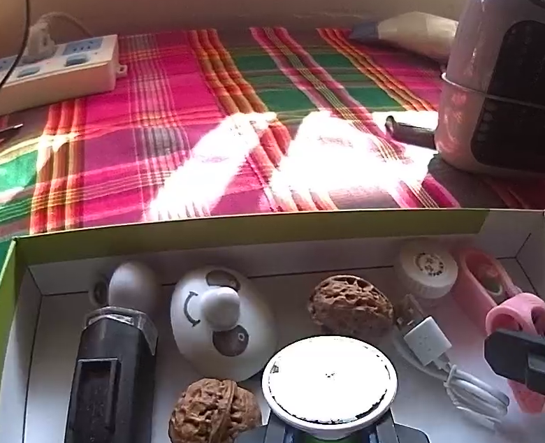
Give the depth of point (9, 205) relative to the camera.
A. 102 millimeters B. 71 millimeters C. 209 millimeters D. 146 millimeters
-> C
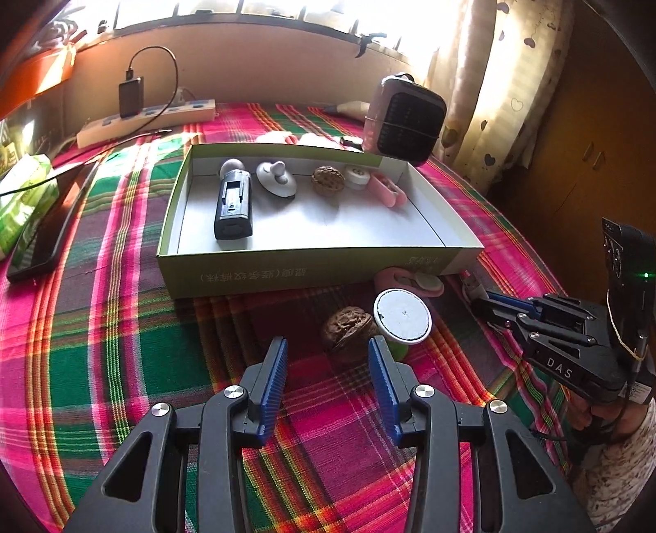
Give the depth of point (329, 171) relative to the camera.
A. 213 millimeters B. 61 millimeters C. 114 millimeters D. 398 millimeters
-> A
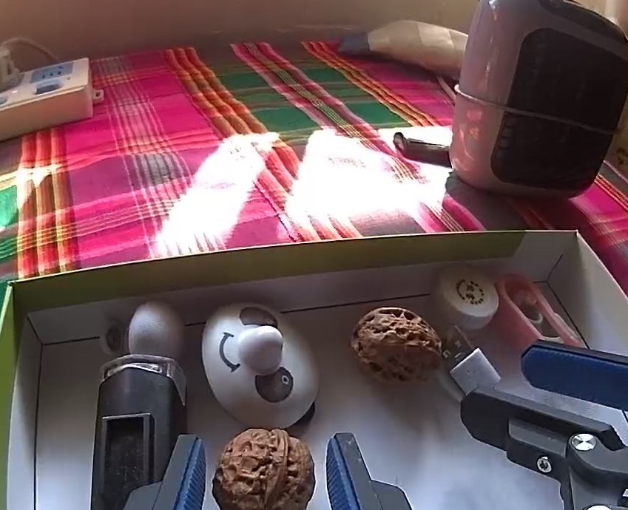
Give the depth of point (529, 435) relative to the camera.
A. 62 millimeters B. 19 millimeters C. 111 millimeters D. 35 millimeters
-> C
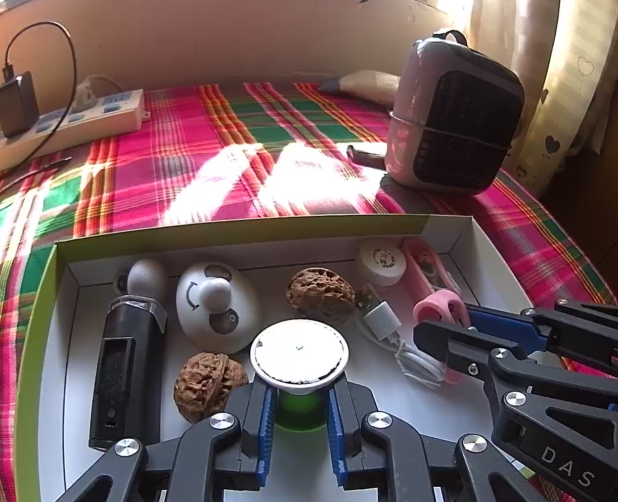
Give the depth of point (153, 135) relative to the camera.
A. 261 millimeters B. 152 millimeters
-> A
